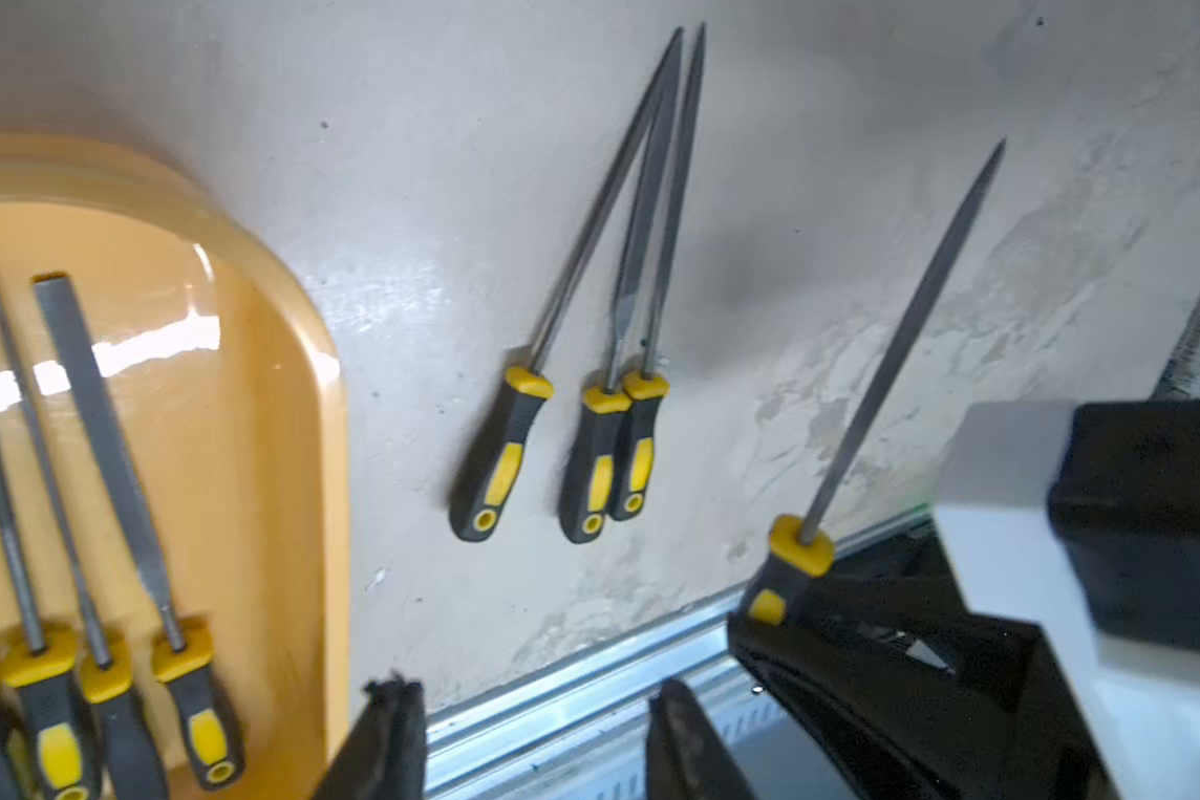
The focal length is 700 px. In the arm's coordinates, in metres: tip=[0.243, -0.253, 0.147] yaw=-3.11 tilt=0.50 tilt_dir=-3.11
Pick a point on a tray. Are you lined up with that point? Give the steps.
Tray: at (223, 364)
Spot straight below the gripper: (317, 310)
Offset right in the picture ≈ -0.027 m
Offset up in the picture ≈ -0.008 m
Picture right, in the arm's axes = (cos(yaw), sin(yaw)) = (cos(-3.11), sin(-3.11)) = (-1.000, -0.032)
Picture up, in the arm's axes = (-sin(yaw), cos(yaw)) = (0.032, -1.000)
Move = offset right × picture right + offset up × picture up = -0.027 × (-1.000, -0.032) + (-0.008) × (0.032, -1.000) = (0.027, 0.009) m
Target = tip + move = (0.243, -0.253) + (0.027, 0.009) = (0.270, -0.244) m
Distance to move = √(0.027² + 0.009²) = 0.028 m
Lined up (within 0.02 m)? 0.028 ≥ 0.02, so no
